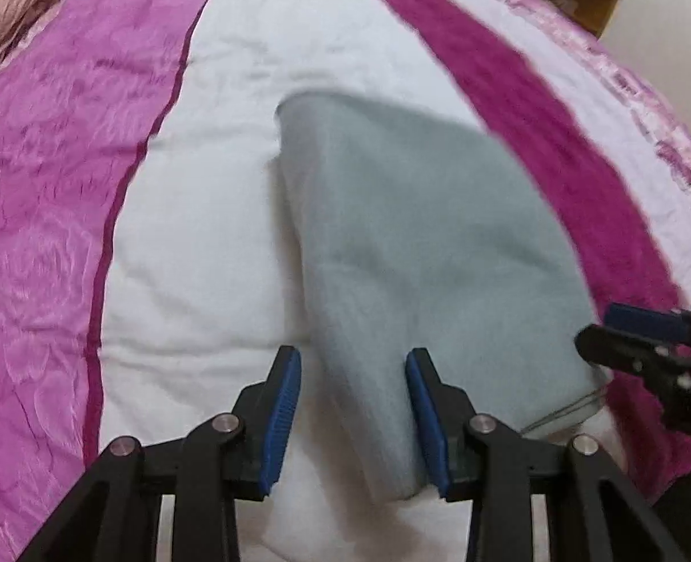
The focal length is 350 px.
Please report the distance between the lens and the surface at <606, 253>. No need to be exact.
23 cm.
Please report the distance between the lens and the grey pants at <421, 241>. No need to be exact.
16 cm.
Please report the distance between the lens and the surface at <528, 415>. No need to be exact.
13 cm.
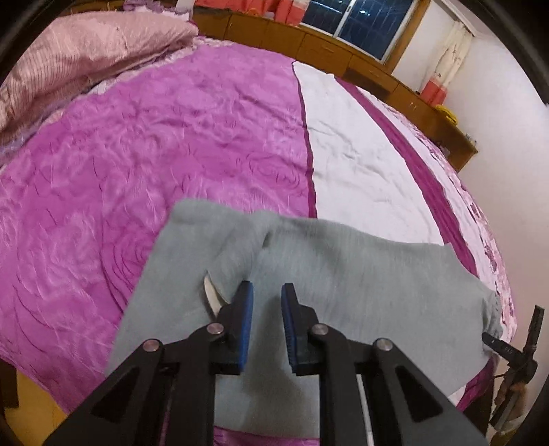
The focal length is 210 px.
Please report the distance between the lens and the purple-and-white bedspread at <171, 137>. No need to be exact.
20 cm.
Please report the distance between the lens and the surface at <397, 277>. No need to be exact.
18 cm.
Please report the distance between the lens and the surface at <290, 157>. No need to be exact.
26 cm.
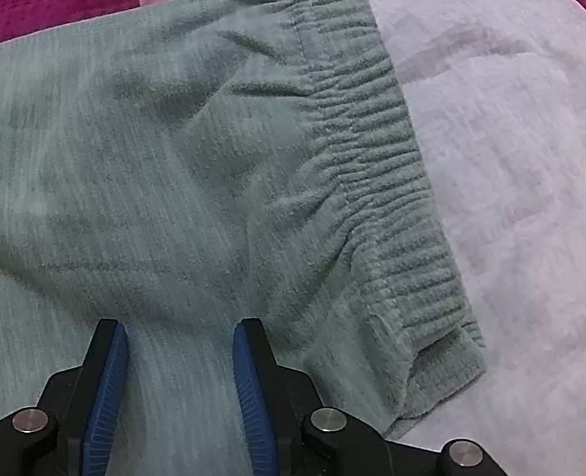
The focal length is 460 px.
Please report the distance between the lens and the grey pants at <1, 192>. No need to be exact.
10 cm.
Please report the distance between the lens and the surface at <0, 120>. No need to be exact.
11 cm.
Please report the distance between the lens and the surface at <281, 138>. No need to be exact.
11 cm.
